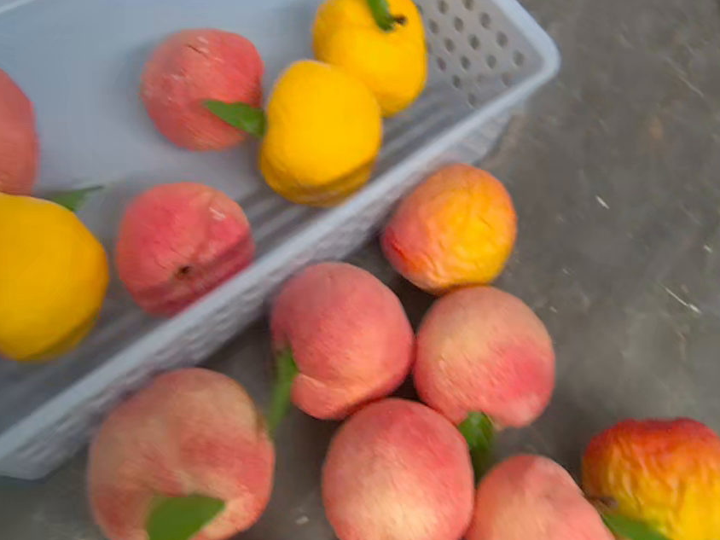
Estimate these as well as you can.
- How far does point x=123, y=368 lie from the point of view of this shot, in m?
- 0.214 m.
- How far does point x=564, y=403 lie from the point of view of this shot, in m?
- 0.326 m.
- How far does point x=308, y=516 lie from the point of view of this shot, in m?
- 0.279 m.
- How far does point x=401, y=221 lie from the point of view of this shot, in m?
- 0.296 m.
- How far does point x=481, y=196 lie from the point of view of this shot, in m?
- 0.290 m.
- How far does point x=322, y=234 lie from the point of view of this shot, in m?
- 0.250 m.
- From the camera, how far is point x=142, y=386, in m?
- About 0.245 m.
